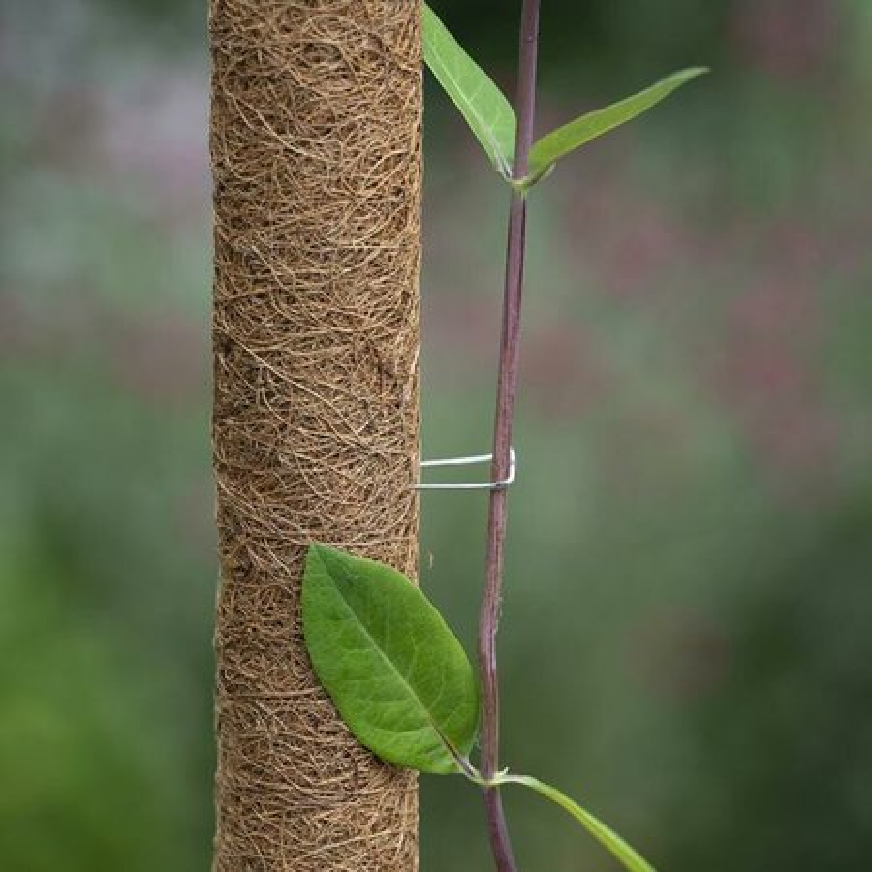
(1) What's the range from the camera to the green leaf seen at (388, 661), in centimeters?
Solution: About 48.5 centimeters.
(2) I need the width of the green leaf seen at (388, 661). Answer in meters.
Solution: I'd estimate 0.027 meters.
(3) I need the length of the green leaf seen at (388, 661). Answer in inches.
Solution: Roughly 2.1 inches at its longest.
